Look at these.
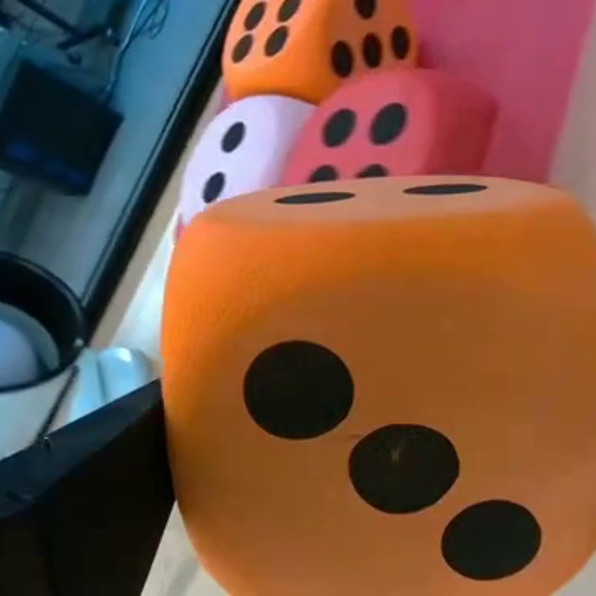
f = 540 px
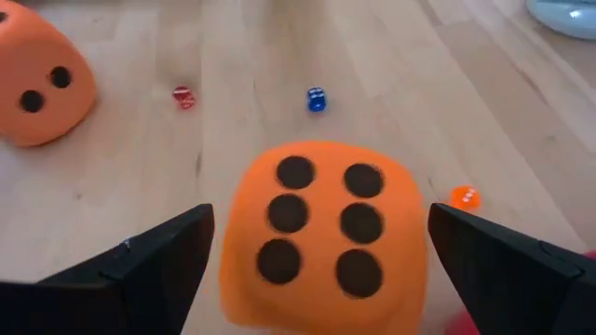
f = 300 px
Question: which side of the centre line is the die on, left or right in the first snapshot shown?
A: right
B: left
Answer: A

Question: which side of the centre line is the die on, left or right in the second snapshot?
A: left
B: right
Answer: A

